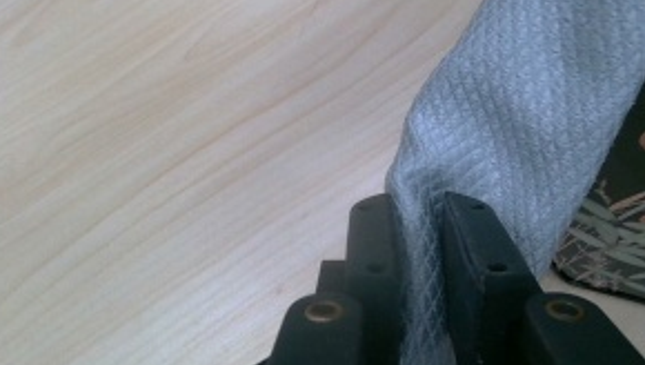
Input: Estimate how far from the lens the grey cloth located at (523, 125) is. In centimeters, please.
Output: 10.0
Input: The surface at (134, 70) closer than 10 cm to the lens? Write 1 for yes and 0 for no.
Output: 0
Input: The surface at (503, 143) is how far from the camera (centimeters)?
Output: 10.4
Input: Which one is farther, camera-wise: the surface at (176, 228) or the surface at (372, 303)?
Output: surface at (176, 228)
Input: Estimate the camera's range to the surface at (58, 310). In centimeters, please.
Output: 23.8
Input: The surface at (390, 130) is it farther from camera than the surface at (554, 285)? Write 1 for yes and 0 for no.
Output: 1
